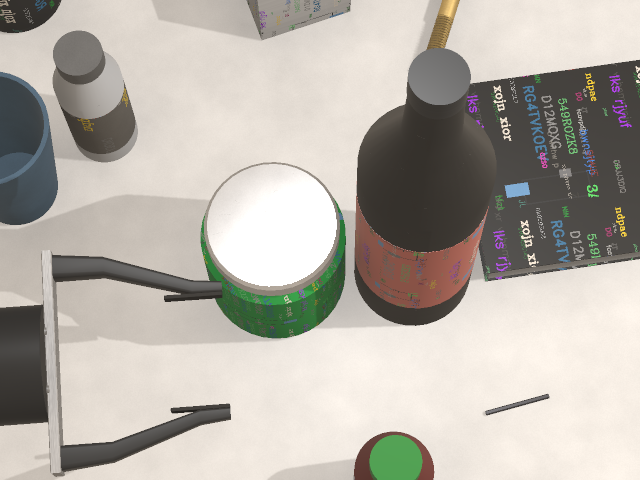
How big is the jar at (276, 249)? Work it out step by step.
Actual size ≈ 8.7 cm
Endpoints: (206, 267), (345, 232)
Size in the image = sqrt((345 - 206)^2 + (267 - 232)^2) = 143 px
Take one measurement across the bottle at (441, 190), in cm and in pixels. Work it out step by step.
Actual size ≈ 7.3 cm
Endpoints: (357, 170), (488, 202)
Size in the image = sqrt((488 - 357)^2 + (202 - 170)^2) = 135 px
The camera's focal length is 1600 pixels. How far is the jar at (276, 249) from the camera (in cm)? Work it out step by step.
Depth = focal length * actual size / size in the image = 1600 * 8.7 / 143 = 97.3 cm
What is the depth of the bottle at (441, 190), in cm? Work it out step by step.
Depth = focal length * actual size / size in the image = 1600 * 7.3 / 135 = 86.5 cm
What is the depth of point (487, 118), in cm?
106.1
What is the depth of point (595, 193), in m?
1.043
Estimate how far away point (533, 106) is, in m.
1.064
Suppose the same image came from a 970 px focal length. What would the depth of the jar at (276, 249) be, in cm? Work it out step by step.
Depth = focal length * actual size / size in the image = 970 * 8.7 / 143 = 59.0 cm
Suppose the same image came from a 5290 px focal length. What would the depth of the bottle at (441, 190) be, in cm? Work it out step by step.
Depth = focal length * actual size / size in the image = 5290 * 7.3 / 135 = 286.1 cm
